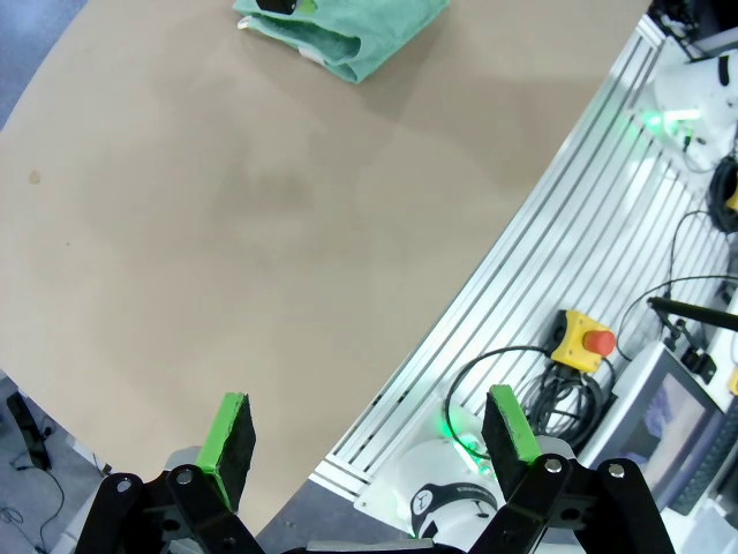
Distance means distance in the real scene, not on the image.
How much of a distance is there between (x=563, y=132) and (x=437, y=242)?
21.2 cm

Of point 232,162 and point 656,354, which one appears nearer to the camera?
point 232,162

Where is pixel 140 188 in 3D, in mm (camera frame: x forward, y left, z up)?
(407, 252, 106)

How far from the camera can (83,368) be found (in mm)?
426

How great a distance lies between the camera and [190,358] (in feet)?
1.440

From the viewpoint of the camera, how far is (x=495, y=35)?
1.382 ft

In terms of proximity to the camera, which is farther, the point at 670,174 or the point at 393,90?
the point at 670,174

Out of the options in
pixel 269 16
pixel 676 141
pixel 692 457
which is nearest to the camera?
pixel 269 16

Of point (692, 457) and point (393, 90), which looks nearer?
point (393, 90)

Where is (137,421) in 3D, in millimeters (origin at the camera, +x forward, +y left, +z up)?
(442, 283, -168)

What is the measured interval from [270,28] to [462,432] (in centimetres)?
61.9

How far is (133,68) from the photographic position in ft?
1.262

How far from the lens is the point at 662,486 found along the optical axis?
654 mm

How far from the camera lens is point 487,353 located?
24.35 inches

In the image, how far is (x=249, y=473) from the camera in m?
0.463

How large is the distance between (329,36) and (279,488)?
53.0cm

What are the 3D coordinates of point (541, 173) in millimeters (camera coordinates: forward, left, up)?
(450, -202, 130)

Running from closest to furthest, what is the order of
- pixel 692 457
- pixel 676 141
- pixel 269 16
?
pixel 269 16 < pixel 676 141 < pixel 692 457

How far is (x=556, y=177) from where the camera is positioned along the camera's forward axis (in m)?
0.596

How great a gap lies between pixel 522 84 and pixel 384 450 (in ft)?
1.837

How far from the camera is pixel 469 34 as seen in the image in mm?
418

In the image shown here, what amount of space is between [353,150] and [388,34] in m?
0.140

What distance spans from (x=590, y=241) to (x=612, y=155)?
15.7 cm
